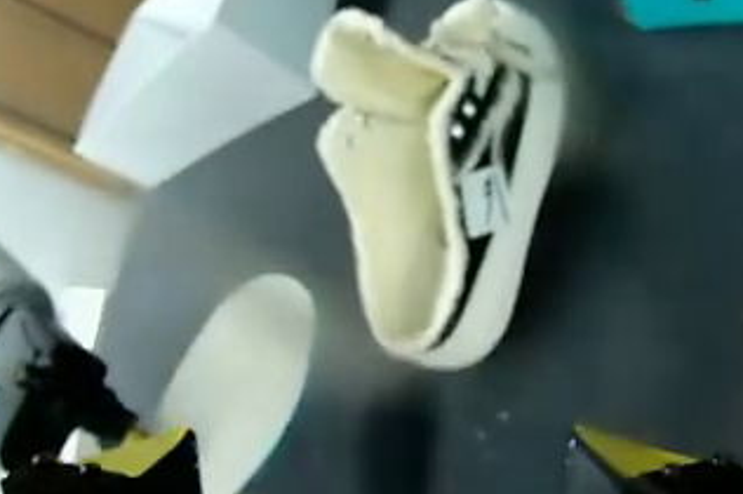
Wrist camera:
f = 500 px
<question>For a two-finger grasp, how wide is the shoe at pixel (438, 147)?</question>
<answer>Looks like 13.0 cm.</answer>
